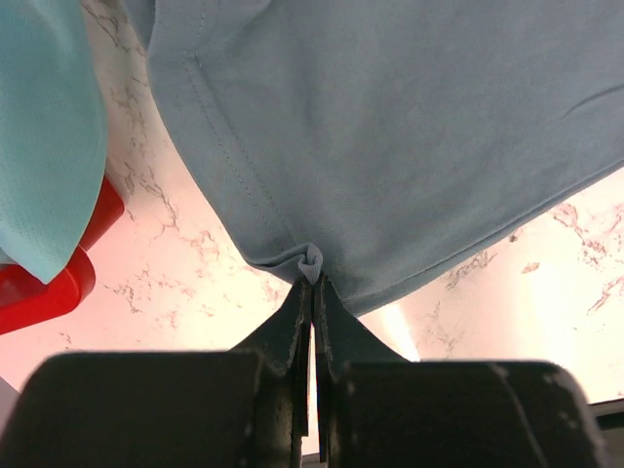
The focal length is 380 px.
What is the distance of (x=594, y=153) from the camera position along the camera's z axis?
185 mm

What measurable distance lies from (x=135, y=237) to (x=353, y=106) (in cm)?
15.8

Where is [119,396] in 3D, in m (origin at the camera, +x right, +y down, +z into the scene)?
(-0.017, 0.013, 0.032)

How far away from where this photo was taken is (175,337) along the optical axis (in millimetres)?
282

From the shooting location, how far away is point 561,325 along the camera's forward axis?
24.7 centimetres

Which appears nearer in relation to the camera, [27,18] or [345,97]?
[27,18]

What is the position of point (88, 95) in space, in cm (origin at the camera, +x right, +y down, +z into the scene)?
(-9.5, -5.8, 15.6)

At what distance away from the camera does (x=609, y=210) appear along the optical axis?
206 mm

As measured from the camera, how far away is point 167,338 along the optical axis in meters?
0.283

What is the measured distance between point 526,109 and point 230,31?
0.140 m

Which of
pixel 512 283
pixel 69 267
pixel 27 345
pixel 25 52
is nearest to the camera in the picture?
pixel 25 52

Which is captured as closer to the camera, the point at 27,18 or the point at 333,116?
the point at 27,18

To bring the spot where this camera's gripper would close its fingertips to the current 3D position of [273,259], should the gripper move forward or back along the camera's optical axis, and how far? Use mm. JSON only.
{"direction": "forward", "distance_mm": 20}

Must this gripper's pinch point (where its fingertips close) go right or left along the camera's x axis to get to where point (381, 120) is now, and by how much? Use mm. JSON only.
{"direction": "right", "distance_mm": 33}

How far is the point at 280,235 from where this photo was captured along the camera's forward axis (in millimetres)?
175

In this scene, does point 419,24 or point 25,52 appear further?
point 419,24

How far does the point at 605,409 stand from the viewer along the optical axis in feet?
0.927

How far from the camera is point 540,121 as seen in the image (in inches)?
7.13

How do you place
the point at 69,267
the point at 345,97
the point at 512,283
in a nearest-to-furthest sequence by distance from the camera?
the point at 69,267 → the point at 345,97 → the point at 512,283

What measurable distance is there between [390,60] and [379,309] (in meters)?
0.151

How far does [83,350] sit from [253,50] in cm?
26.3

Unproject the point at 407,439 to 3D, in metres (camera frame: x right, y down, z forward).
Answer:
(0.007, 0.016, 0.029)

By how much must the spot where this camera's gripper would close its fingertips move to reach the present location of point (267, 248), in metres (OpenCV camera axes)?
(-0.021, -0.013, 0.025)

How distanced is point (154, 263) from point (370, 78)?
0.576 ft

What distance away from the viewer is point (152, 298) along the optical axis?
0.868ft

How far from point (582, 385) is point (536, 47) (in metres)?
0.237

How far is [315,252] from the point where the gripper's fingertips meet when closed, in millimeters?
12
